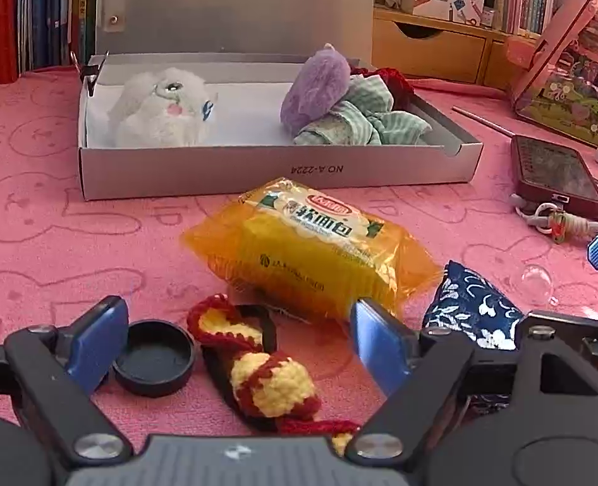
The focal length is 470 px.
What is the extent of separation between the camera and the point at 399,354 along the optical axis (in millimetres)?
112

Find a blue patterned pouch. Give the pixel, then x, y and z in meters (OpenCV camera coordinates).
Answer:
(471, 304), at (0.075, 0.027, 0.193)

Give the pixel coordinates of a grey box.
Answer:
[278, 172]

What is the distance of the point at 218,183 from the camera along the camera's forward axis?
0.289m

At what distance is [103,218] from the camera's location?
0.254 meters

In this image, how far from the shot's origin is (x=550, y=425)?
0.064 meters

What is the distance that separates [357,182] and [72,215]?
190mm

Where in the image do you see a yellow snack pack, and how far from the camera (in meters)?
(317, 254), 0.193 meters

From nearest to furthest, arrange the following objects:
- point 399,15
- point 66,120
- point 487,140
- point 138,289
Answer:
point 138,289, point 66,120, point 487,140, point 399,15

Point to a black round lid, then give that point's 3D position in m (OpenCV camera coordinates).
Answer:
[153, 357], at (-0.058, 0.047, 0.181)

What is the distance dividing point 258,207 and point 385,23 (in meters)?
0.450

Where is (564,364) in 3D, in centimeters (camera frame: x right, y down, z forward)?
(5.6, 2.6, 8.6)

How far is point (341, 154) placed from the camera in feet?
1.006

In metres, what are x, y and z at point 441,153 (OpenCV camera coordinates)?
(0.107, -0.064, 0.337)

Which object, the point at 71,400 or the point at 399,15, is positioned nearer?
the point at 71,400

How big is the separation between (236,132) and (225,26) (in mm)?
176

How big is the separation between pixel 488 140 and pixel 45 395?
19.21 inches

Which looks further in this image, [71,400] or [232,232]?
[232,232]

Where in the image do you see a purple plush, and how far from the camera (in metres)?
[317, 90], 0.337 metres

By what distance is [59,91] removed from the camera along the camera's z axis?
411mm

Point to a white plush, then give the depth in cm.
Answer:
[165, 109], 28.8 cm

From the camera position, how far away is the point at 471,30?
582 millimetres

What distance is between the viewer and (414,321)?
229 millimetres
